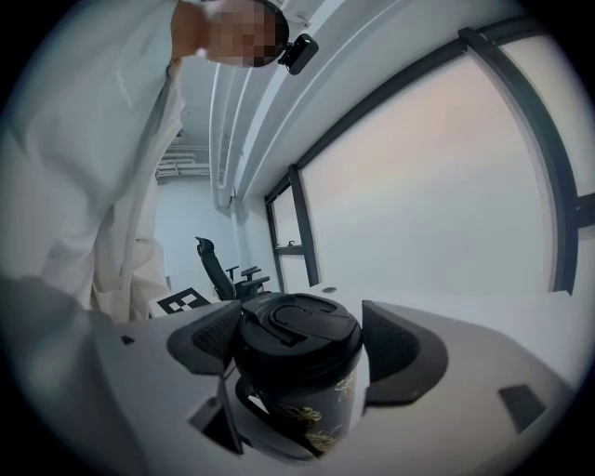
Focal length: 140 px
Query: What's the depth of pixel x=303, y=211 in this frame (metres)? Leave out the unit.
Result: 1.372
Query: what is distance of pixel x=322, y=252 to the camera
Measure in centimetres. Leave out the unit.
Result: 125.7
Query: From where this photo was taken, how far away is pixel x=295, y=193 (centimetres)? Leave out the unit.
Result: 137.4
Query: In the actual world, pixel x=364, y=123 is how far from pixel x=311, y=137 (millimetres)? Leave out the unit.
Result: 399
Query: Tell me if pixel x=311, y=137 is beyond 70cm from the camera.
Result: yes
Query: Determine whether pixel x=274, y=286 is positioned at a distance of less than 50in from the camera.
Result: no
